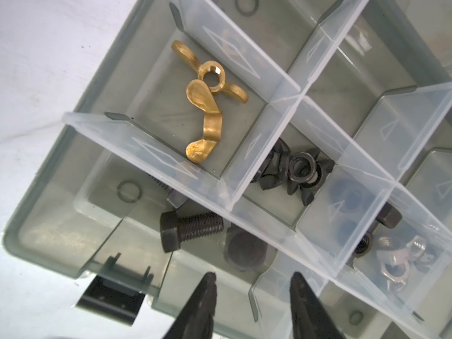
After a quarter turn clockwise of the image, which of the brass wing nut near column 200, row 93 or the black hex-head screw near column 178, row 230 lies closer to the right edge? The brass wing nut
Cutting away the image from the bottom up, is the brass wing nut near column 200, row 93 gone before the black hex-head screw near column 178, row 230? No
